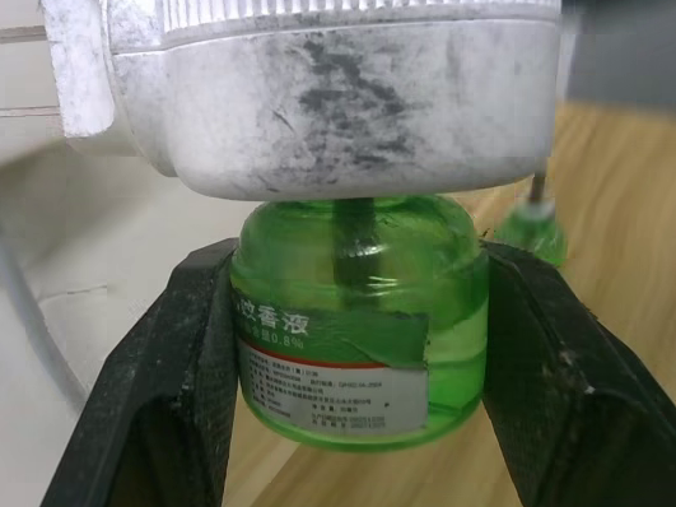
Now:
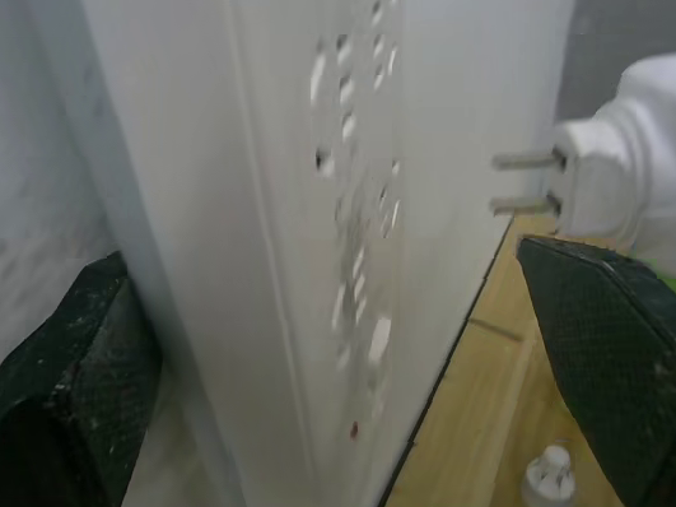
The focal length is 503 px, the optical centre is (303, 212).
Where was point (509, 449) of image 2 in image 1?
hidden
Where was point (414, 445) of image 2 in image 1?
hidden
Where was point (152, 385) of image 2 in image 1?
on the gripper
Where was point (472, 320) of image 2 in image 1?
hidden
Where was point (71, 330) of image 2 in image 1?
on the gripper
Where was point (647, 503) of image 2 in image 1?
on the gripper
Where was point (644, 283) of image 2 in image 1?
on the gripper
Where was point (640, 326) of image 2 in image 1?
on the gripper
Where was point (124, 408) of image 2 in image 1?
on the gripper
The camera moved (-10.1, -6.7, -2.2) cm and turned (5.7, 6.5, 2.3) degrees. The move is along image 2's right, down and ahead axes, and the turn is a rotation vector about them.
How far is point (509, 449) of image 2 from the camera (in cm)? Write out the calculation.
Same point in image 1: hidden, so can't triangulate
Depth by eye ~ 32.0 cm
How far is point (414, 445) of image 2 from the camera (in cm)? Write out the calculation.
Same point in image 1: hidden, so can't triangulate
Depth by eye ~ 33.2 cm
